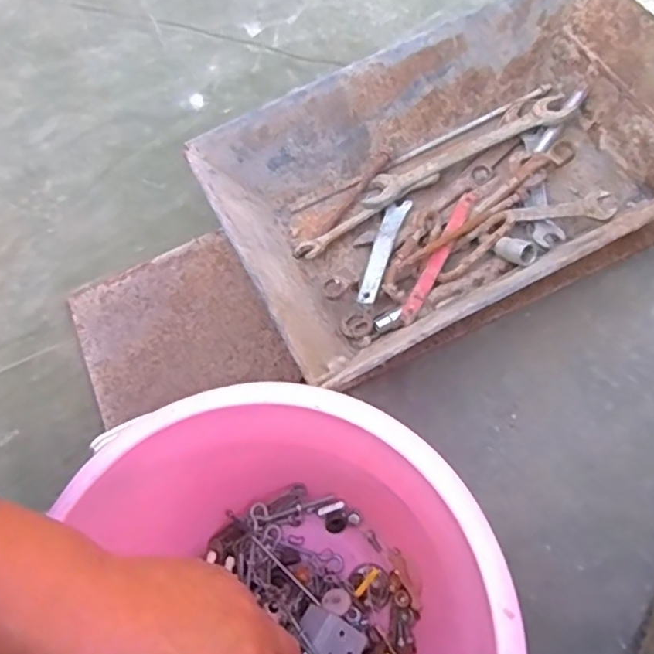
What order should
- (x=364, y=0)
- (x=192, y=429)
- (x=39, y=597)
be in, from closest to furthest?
(x=39, y=597) → (x=192, y=429) → (x=364, y=0)

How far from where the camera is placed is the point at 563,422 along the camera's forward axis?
602 millimetres

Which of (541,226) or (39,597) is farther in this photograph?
(541,226)

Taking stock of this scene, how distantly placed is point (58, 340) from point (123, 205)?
19.8 centimetres

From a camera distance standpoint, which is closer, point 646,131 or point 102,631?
point 102,631

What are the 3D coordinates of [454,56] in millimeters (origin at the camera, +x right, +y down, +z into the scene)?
(152, -322, 695)

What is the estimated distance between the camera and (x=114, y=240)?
2.465 ft

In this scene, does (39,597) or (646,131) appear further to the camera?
(646,131)

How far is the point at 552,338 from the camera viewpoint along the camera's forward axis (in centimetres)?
64.1

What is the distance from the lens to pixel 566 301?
2.150ft

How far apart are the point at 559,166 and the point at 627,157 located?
0.090m

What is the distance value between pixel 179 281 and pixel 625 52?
580mm

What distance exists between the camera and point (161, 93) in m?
0.841

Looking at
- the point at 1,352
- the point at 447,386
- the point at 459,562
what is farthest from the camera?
the point at 1,352

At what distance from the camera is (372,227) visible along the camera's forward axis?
2.289ft

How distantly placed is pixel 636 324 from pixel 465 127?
12.39 inches

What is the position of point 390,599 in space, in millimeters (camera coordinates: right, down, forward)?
(58, 248, 539)

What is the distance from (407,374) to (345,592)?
22.7 centimetres

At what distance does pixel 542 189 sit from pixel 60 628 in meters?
0.640

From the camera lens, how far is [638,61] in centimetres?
66.0

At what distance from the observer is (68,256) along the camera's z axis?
2.452 ft

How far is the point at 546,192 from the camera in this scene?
2.258ft

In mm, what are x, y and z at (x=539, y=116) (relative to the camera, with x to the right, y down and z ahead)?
(252, -251, 698)
